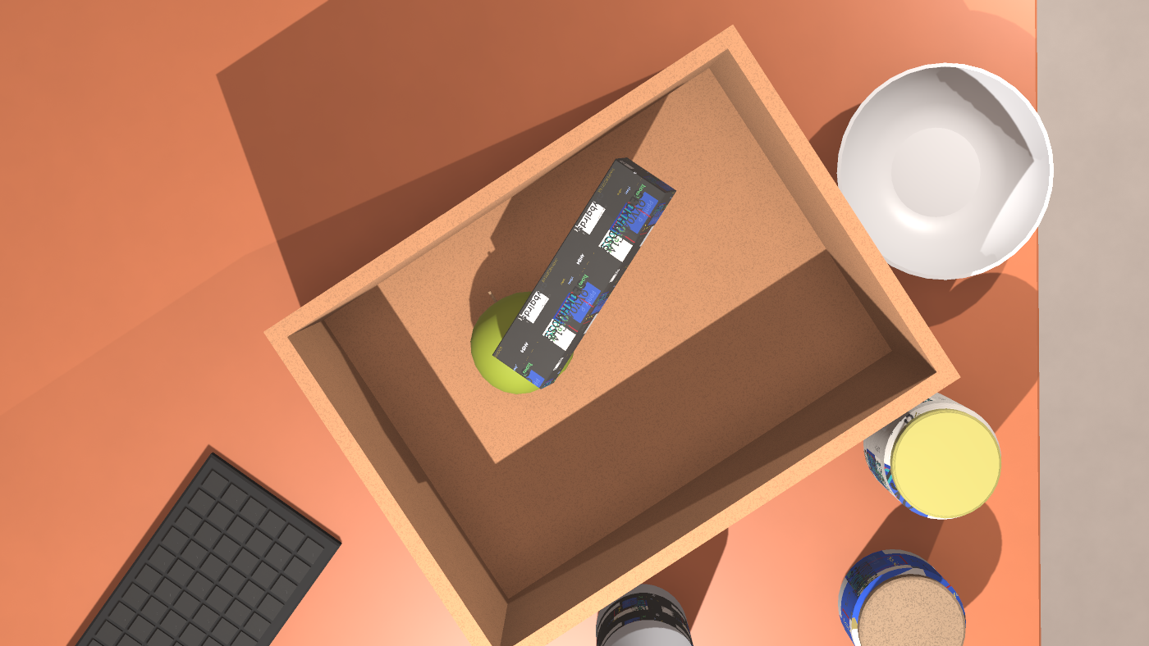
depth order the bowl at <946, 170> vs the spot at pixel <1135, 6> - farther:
spot at pixel <1135, 6>
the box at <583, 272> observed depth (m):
1.58
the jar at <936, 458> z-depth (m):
1.59
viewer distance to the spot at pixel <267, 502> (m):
1.72
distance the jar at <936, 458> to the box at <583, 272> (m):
0.30
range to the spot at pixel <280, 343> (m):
1.51
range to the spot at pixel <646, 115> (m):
1.71
